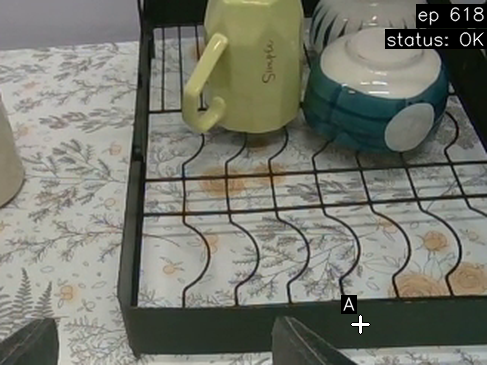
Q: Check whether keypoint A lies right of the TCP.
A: yes
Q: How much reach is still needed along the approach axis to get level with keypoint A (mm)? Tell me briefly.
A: Approximately 108 mm.
